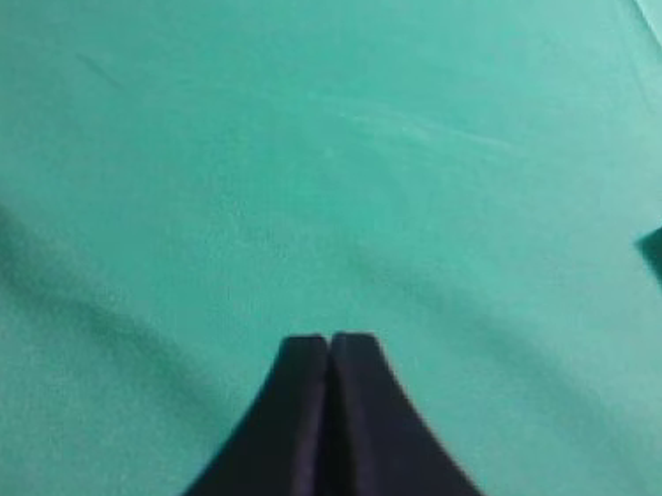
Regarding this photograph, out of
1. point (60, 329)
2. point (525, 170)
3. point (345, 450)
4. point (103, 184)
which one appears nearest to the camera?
point (345, 450)

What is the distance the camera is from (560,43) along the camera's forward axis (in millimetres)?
483

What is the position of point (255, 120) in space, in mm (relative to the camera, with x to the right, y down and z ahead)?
(-33, -55, 370)

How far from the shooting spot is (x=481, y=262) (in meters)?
0.340

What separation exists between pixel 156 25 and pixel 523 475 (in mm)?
258

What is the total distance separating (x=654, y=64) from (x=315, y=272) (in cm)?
28.2

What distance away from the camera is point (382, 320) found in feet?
1.013

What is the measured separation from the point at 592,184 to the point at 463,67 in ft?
0.305

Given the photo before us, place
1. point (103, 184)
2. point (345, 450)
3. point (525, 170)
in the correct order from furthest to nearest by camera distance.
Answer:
point (525, 170) > point (103, 184) > point (345, 450)

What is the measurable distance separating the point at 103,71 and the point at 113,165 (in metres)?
0.062

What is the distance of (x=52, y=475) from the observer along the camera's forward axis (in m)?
0.240

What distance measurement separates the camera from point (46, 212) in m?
0.303

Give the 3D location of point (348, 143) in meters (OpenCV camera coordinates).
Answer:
(0.008, -0.045, 0.374)

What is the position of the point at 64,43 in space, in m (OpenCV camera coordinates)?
(-0.117, -0.090, 0.376)

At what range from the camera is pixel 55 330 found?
270 millimetres

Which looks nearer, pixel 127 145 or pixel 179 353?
pixel 179 353

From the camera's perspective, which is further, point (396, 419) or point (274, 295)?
point (274, 295)

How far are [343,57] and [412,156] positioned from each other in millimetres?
74

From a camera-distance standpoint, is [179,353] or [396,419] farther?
[179,353]

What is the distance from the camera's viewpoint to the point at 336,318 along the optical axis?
30.5cm

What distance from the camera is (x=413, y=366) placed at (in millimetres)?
297

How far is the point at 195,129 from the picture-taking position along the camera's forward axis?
1.171ft

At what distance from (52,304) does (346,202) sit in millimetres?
123
